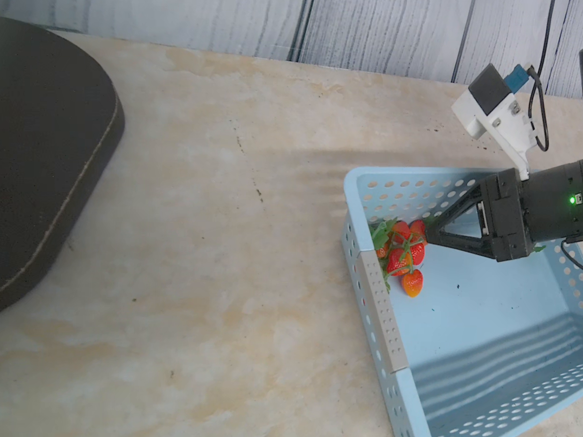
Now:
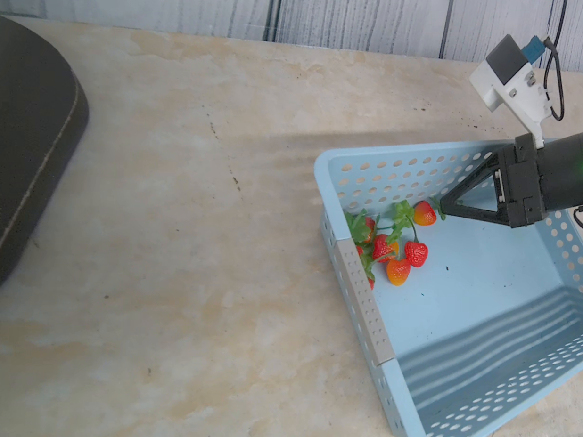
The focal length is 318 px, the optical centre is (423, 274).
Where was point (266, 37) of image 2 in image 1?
[290, 58]
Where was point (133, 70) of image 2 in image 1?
[167, 85]
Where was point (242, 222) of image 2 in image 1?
[263, 232]
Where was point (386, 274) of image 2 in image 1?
[402, 286]
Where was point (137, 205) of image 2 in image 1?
[166, 212]
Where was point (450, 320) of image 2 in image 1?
[458, 334]
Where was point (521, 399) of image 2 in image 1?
[526, 418]
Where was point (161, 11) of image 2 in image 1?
[195, 30]
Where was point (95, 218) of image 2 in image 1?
[127, 224]
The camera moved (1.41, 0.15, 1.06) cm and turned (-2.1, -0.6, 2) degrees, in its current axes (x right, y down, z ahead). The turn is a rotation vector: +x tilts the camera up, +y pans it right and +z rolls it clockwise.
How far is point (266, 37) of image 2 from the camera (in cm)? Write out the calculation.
In image 1: (290, 58)
Lens distortion: small, but non-square pixels can throw off triangulation
Depth ≈ 34.0 cm
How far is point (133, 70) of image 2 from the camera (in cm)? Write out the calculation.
In image 1: (167, 85)
Lens distortion: small, but non-square pixels can throw off triangulation
Depth ≈ 26.4 cm
